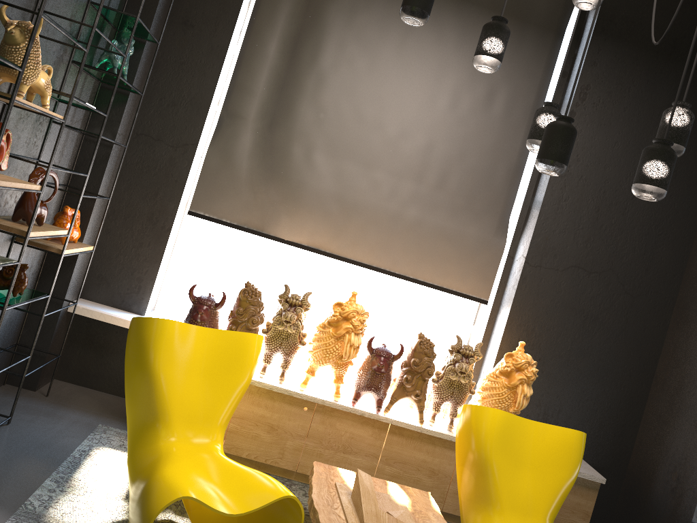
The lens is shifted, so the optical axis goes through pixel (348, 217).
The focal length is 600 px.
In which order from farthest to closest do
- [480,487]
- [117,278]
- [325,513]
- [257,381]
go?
1. [117,278]
2. [257,381]
3. [480,487]
4. [325,513]

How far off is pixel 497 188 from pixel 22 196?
2.96 metres

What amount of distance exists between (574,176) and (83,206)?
10.5ft

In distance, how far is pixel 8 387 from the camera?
3664mm

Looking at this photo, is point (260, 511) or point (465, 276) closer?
point (260, 511)

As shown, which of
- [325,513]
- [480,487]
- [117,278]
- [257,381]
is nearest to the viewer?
[325,513]

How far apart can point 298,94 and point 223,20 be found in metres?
0.71

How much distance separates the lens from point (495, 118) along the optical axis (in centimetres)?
426

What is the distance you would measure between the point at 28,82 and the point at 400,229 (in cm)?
251

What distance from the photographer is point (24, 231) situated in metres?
2.74

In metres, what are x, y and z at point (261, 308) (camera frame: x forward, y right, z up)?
(3.51, -0.51, -0.53)

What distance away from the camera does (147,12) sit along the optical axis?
3.77 m

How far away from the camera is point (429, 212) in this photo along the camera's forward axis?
422 centimetres

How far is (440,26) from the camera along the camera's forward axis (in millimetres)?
4229

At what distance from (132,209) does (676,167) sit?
12.2ft

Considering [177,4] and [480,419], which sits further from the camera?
[177,4]

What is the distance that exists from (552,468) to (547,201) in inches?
69.8

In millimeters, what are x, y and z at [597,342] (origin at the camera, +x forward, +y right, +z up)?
(4095, 1692, -850)

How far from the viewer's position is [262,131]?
414 cm

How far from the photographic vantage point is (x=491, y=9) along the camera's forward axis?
4.26 meters

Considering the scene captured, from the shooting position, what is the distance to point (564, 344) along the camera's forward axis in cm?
408

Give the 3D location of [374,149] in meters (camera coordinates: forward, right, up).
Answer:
(4.19, 0.18, 0.48)

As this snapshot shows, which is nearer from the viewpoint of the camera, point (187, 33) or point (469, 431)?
point (469, 431)
